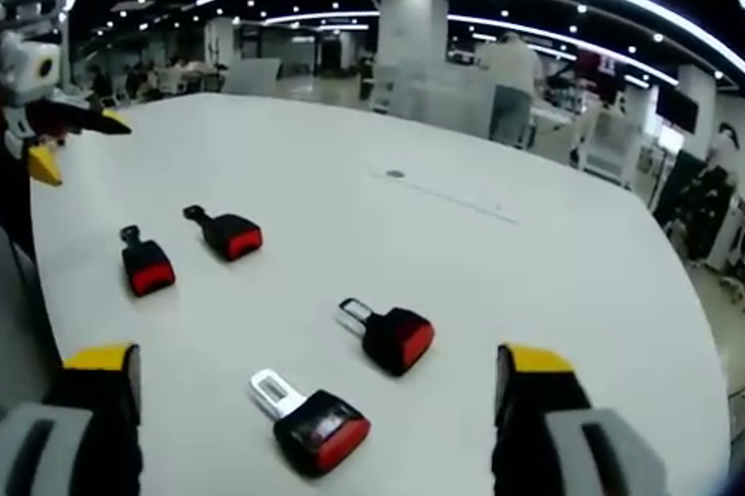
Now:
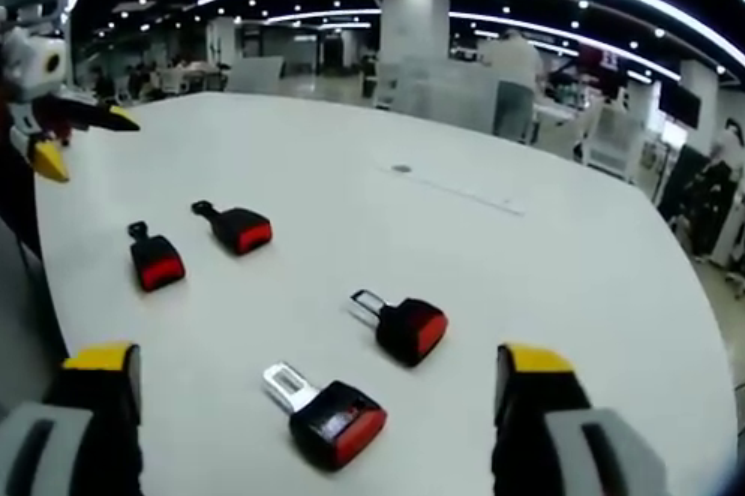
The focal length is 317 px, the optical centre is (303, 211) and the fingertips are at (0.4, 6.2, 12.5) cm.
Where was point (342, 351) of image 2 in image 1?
[329, 359]
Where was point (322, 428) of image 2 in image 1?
[305, 435]
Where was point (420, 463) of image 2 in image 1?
[403, 472]
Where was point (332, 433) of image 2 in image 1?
[315, 441]
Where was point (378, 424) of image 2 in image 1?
[361, 433]
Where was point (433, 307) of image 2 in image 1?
[421, 318]
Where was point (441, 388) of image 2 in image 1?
[427, 398]
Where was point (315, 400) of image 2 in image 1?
[299, 408]
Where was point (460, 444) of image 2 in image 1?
[446, 452]
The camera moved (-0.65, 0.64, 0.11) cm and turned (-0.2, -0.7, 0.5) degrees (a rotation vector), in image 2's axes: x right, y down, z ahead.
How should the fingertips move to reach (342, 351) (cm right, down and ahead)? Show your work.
In image 1: (329, 359)
Lens distortion: small
Without the rotation = (329, 359) rotated by (0.2, 0.7, -0.5) degrees = (334, 358)
Parallax in x = 334 − 342 = -8 px, too small to triangulate
Estimated depth ≈ 23.5 cm
Right of the camera ≈ 3.1 cm
Down from the camera ≈ 11.2 cm
Offset = (right, down, depth) − fingertips = (3.1, 11.2, 23.5) − (0.4, 6.2, 12.5) = (2.7, 5.0, 11.0) cm
Is that point where the fingertips would close? no
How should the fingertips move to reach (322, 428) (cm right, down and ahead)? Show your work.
In image 1: (305, 435)
Lens distortion: too large to triangulate
Estimated depth ≈ 15.0 cm
Right of the camera ≈ 1.0 cm
Down from the camera ≈ 12.4 cm
Offset = (right, down, depth) − fingertips = (1.0, 12.4, 15.0) − (0.4, 6.2, 12.5) = (0.6, 6.2, 2.5) cm
Is that point where the fingertips would close? no
